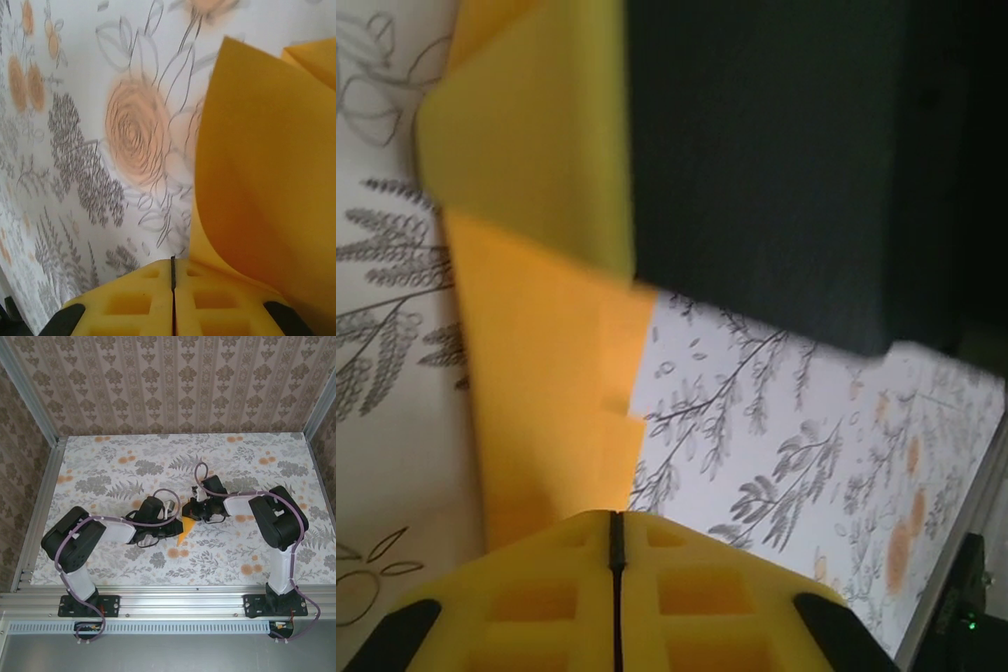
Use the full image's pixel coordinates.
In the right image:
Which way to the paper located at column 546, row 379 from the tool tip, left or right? left
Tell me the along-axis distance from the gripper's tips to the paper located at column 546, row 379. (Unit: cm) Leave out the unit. 2.0
